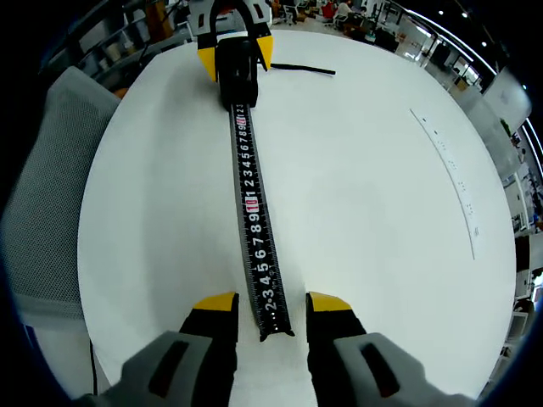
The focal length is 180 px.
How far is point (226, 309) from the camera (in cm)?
8.4
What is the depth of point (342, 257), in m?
0.141
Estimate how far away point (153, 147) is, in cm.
17.3
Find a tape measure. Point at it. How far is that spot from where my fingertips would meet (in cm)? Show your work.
Where the fingertips would meet: pixel (279, 291), depth ≈ 12.5 cm
Tape measure: pixel (260, 263), depth ≈ 12.7 cm
Forward = object depth - fingertip depth = 12.7 - 12.5 = 0.2 cm
Right of the fingertips ≈ -1.4 cm
Down from the fingertips ≈ -2.2 cm
Distance = √(forward² + right² + down²) = √(0.2² + (-1.4)² + (-2.2)²) = 2.6 cm
